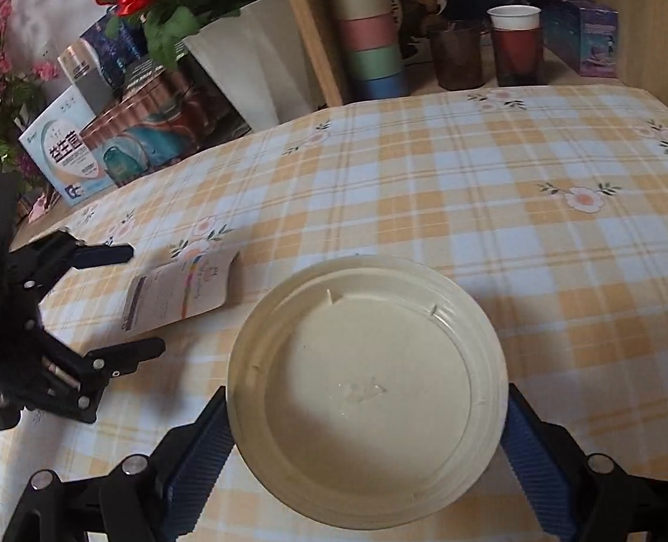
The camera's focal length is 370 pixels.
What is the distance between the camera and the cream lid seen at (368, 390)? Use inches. 4.6 inches
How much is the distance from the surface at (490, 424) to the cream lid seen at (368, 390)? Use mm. 42 millimetres
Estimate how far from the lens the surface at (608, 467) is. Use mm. 58 millimetres
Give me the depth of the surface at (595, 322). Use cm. 15.7 centimetres
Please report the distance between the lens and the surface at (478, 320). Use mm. 114 millimetres
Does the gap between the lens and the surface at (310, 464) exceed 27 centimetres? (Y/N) N
